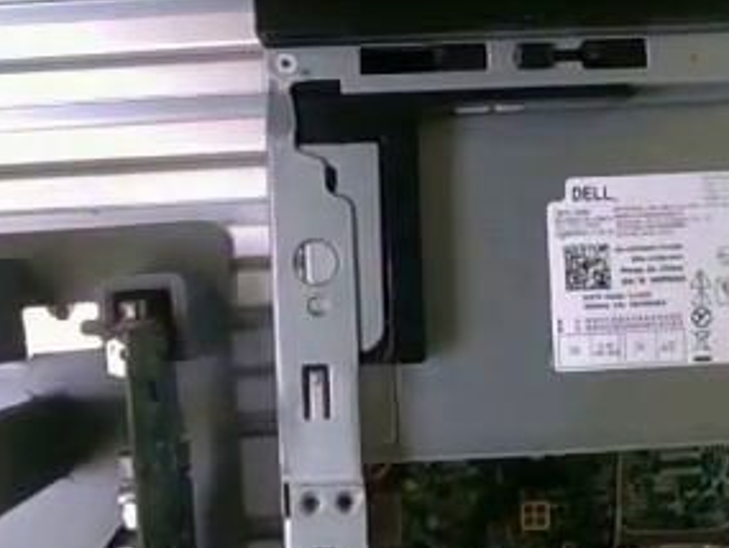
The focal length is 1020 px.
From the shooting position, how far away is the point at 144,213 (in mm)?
378

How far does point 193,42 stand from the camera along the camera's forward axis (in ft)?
1.246

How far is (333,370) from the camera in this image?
0.678ft

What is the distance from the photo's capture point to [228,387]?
377 mm

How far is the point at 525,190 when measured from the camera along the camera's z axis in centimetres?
22.3

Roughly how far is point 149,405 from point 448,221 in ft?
0.437

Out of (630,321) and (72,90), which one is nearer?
(630,321)

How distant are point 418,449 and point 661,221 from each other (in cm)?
7.3

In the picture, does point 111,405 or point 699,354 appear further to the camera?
point 111,405

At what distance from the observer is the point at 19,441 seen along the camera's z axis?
31.9 cm

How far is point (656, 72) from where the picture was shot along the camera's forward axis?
0.703 feet

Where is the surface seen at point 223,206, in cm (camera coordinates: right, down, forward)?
(-5.2, -2.5, 37.9)

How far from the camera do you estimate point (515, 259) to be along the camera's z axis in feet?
0.730

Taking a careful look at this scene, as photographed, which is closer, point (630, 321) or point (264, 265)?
point (630, 321)

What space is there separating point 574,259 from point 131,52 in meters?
0.220

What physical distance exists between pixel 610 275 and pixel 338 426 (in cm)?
6.9

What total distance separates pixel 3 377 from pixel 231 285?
9.0cm

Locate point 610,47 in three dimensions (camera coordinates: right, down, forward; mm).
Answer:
(52, -47, 214)

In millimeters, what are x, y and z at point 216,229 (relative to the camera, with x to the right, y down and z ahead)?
(-55, -16, 378)

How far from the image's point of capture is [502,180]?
0.223m
